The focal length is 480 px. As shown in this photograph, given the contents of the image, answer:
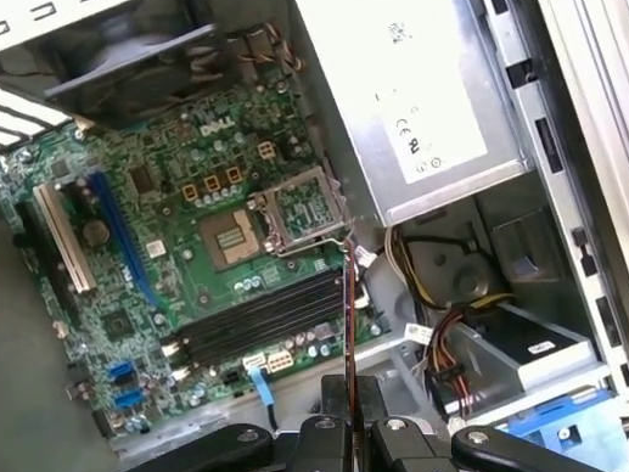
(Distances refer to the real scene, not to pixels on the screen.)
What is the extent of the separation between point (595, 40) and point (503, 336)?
0.259 metres

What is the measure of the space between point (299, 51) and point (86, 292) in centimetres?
24.6

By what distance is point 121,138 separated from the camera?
37.4 cm

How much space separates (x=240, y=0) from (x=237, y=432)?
23.5 cm

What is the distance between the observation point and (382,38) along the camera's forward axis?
0.234 m

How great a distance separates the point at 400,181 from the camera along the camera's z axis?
237 millimetres

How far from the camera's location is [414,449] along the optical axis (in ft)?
0.334

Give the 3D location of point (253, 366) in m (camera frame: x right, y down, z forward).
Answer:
(-0.048, 0.104, 0.376)

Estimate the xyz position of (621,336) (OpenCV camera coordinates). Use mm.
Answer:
(152, 50, 233)

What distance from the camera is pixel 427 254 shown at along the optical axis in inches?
15.41

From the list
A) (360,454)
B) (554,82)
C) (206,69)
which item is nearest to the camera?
(360,454)

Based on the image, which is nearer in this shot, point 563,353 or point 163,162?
point 563,353

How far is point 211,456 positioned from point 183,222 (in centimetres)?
29.6

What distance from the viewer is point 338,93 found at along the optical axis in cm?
23.5

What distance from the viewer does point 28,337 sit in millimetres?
349

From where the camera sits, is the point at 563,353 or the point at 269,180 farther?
the point at 269,180

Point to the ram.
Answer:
[349,309]

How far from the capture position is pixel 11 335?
33.3 centimetres
